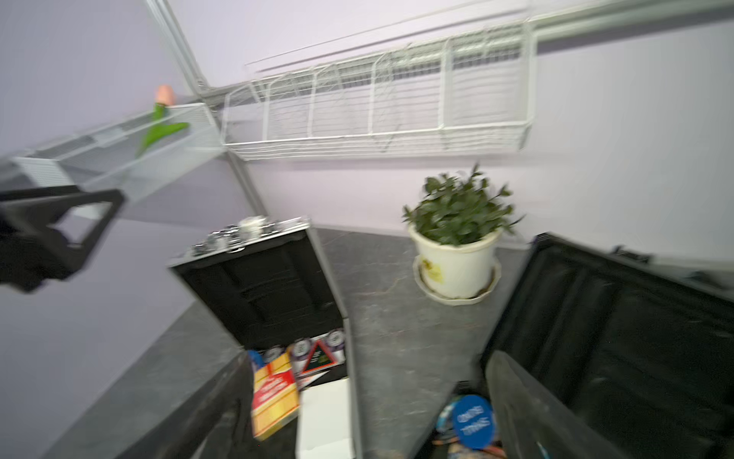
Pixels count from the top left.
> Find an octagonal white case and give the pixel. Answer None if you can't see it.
None
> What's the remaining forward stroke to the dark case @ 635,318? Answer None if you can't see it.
164 mm
